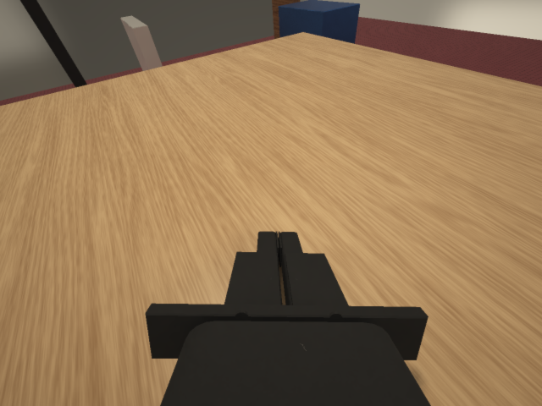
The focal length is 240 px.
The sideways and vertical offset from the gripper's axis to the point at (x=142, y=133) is 0.17 m to the left and 0.07 m up.
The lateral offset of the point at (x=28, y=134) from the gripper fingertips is 0.35 m to the left.
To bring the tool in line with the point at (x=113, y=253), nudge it left.
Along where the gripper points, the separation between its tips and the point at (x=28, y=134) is 0.21 m.
